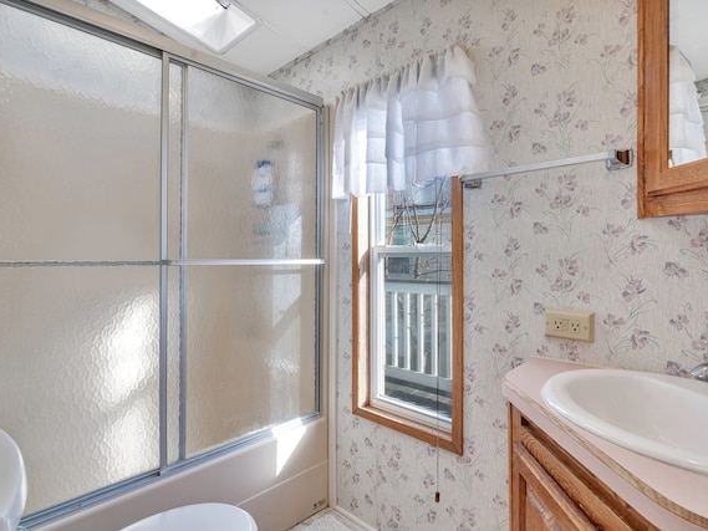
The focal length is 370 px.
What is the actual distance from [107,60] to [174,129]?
28 cm

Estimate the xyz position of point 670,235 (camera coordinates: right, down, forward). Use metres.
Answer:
(0.87, -0.08, 0.99)

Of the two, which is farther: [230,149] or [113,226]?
[230,149]

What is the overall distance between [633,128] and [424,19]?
3.18 ft

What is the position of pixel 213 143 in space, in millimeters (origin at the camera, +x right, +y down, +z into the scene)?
(-578, -502, 1534)

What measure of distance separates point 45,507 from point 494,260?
167cm

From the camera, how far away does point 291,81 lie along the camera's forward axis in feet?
7.29

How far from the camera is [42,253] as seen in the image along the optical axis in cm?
116

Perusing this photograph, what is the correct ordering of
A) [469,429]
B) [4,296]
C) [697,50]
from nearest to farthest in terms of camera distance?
[697,50]
[4,296]
[469,429]

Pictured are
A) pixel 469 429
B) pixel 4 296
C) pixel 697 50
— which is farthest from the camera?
pixel 469 429

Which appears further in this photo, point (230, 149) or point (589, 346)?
point (230, 149)

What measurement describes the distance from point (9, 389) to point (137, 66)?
1.13 metres

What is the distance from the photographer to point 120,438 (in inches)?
51.3

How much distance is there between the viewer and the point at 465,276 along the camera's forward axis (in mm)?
1419

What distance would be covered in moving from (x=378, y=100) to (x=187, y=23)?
103 centimetres

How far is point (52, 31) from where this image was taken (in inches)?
46.3

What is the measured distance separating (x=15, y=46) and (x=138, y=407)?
1206 mm

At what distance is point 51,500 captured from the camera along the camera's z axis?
1174mm

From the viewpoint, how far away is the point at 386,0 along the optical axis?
1661 millimetres

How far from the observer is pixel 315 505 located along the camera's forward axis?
6.10 ft

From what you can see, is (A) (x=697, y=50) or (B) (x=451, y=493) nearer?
(A) (x=697, y=50)

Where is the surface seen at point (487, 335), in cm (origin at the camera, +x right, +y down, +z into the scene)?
(49, 26, 136)

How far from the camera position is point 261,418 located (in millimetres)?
1710
